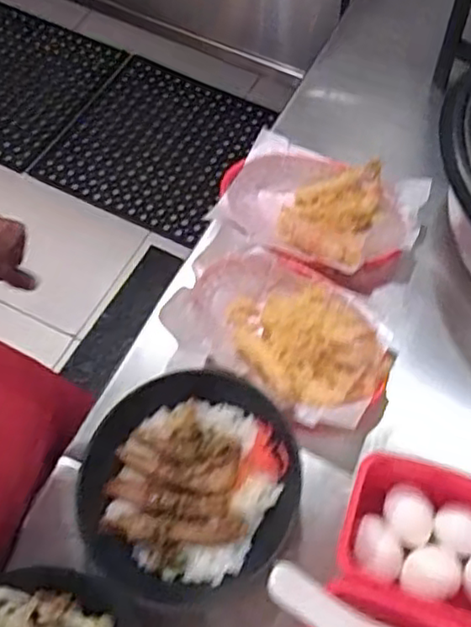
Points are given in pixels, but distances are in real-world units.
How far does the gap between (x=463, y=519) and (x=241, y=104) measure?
152.4 centimetres

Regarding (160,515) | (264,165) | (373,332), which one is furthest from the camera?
(264,165)

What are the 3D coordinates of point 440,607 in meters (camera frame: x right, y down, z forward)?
(0.159, 0.222, 0.528)

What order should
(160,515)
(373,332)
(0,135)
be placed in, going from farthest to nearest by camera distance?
(0,135) → (373,332) → (160,515)

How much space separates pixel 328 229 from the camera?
2.329 ft

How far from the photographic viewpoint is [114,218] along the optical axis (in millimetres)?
1764

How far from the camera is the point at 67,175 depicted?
1812 mm

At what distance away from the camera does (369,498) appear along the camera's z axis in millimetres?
616

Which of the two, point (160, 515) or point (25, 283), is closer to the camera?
point (160, 515)

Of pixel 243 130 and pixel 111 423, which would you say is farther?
pixel 243 130

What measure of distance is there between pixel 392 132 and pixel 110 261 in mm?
1043

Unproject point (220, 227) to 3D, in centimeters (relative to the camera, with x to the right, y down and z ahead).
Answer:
(-1.5, -9.5, 70.8)

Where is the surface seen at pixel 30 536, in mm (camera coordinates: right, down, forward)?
(-175, 190, 644)

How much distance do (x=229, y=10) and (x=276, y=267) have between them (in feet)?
3.952

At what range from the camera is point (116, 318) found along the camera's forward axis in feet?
5.396

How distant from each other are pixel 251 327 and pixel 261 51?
1211 mm

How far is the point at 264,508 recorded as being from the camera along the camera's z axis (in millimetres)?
595

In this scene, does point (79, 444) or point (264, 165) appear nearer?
point (79, 444)

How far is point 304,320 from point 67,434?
0.836ft

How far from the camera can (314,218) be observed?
743 mm

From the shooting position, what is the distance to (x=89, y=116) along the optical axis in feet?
6.224

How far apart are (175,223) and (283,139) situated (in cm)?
98.9

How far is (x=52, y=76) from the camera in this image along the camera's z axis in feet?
6.421
